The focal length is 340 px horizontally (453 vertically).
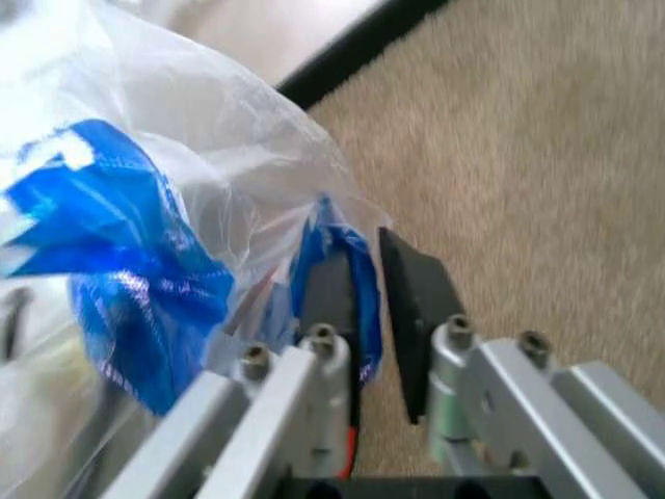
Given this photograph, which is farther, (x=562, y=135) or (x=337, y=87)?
(x=337, y=87)

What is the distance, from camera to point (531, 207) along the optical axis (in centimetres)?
31.4

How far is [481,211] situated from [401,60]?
19.5cm

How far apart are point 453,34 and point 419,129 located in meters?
0.10

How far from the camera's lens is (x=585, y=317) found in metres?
0.27

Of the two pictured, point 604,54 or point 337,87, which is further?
point 337,87

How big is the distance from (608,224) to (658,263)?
0.127ft

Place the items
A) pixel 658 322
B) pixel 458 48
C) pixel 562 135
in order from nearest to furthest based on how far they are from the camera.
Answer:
pixel 658 322 → pixel 562 135 → pixel 458 48

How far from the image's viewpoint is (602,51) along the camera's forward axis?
1.063 feet

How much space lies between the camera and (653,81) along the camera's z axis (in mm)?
296

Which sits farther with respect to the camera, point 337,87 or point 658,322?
point 337,87

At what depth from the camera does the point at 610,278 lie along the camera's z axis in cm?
27.1

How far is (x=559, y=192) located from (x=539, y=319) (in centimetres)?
9.2

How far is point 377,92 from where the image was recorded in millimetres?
441

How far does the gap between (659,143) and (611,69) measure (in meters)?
0.07

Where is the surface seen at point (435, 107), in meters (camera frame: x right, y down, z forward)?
(0.127, -0.128, 0.393)

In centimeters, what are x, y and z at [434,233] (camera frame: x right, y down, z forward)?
(11.2, -1.6, 35.1)

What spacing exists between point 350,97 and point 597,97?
27.1 centimetres

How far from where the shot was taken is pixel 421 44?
430 millimetres

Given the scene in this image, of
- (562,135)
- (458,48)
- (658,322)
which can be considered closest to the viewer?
(658,322)

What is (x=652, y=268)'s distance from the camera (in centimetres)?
26.0

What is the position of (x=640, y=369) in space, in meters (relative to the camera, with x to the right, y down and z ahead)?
(0.232, 0.064, 0.247)

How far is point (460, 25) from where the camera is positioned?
1.345 ft
